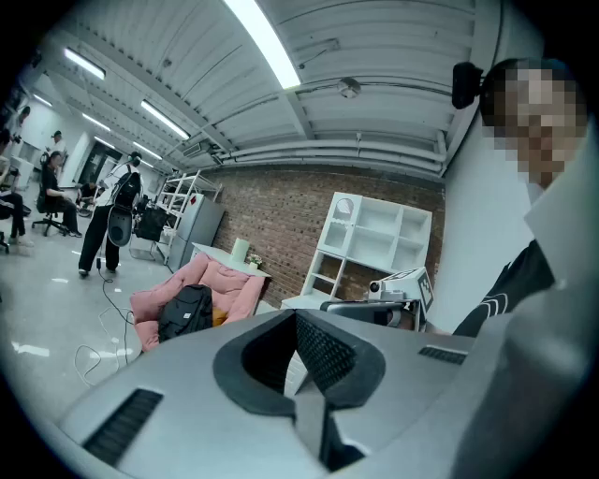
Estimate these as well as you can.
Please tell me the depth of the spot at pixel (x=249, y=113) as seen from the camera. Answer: 1.74 metres
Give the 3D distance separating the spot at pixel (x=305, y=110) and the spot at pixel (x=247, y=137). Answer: 1.42 metres
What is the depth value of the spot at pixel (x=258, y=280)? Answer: 1.05 metres
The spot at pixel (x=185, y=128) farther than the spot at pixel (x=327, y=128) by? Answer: 0.54 metres
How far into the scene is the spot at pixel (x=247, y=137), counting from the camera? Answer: 2.34 metres
